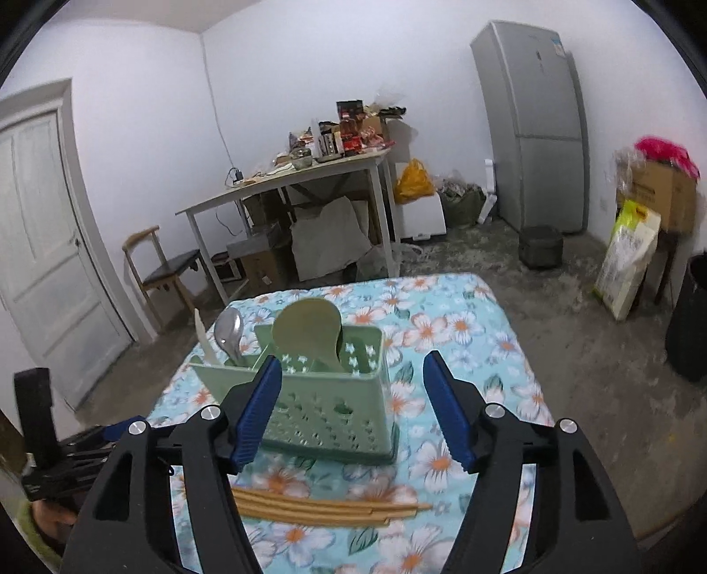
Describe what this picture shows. A gripper with two blue-padded fingers reaches toward a table where a utensil container and some wooden sticks sit, in a room with a tall fridge, a chair and a cluttered side table.
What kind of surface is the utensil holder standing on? It stands on a table covered with a light blue floral cloth.
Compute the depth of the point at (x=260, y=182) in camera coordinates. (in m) 1.20 meters.
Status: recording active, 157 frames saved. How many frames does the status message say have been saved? 157 frames
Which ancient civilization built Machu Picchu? The Inca
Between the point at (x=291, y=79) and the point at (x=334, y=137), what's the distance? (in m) 1.17 meters.
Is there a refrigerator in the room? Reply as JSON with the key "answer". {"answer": "yes"}
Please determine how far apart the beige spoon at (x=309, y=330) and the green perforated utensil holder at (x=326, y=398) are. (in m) 0.06 meters.
